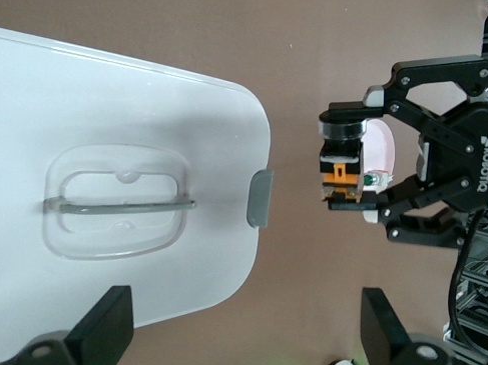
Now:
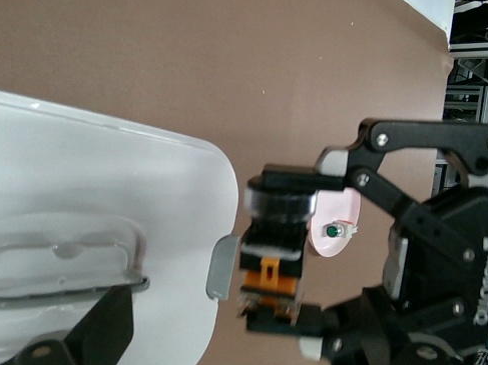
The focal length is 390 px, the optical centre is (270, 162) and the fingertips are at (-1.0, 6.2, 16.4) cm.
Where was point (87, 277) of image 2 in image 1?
[145, 199]
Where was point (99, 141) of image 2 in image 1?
[148, 83]
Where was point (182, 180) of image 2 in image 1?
[221, 119]
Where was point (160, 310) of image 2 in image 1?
[209, 233]
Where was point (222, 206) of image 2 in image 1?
[257, 144]
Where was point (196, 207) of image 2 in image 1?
[235, 143]
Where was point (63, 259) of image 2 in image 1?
[125, 184]
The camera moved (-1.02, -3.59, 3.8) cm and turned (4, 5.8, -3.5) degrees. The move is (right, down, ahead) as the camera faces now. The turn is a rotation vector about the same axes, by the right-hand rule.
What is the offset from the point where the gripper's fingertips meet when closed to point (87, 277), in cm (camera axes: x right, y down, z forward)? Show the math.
Match in image 1: (145, 199)
Lens distortion: small
Corrected for the turn = (145, 199) rotated by (-4, -5.8, 3.5) degrees = (96, 219)
Disparity in y = 219 - 277 = -58 px
Pixels from centre = 219 - 162 = 57 px
Depth = (focal length * move down - pixels from centre * move ahead) / disparity = (390 * (-3.59) - 57 * 3.8) / (-58) = (-1400.1 - 216.6) / (-58) = -1616.7 / (-58) = 27.9 cm
Right of the camera = (x - centre x) * depth / focal length = (87 - 270) * 27.9 / 390 = -13.1 cm
Down from the camera = (y - centre y) * depth / focal length = (277 - 162) * 27.9 / 390 = 8.2 cm
Offset = (right, down, depth) - fingertips = (-13.1, 8.2, 27.9) - (-1.0, 6.2, 16.4) = (-12.1, 2.0, 11.5) cm
Would the fingertips close on that exact spot? no
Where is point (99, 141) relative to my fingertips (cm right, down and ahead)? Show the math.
Match in image 1: (148, 83)
Lens distortion: small
Corrected for the turn = (148, 83) rotated by (-4, -5.8, 3.5) degrees = (109, 100)
Disparity in y = 100 - 141 = -41 px
Pixels from centre = 100 - 162 = -62 px
Depth = (focal length * move down - pixels from centre * move ahead) / disparity = (390 * (-3.59) - (-62) * 3.8) / (-41) = (-1400.1 - (-235.6)) / (-41) = -1164.5 / (-41) = 28.4 cm
Right of the camera = (x - centre x) * depth / focal length = (99 - 270) * 28.4 / 390 = -12.5 cm
Down from the camera = (y - centre y) * depth / focal length = (141 - 162) * 28.4 / 390 = -1.5 cm
Offset = (right, down, depth) - fingertips = (-12.5, -1.5, 28.4) - (-1.0, 6.2, 16.4) = (-11.5, -7.7, 12.0) cm
Would the fingertips close on that exact spot? no
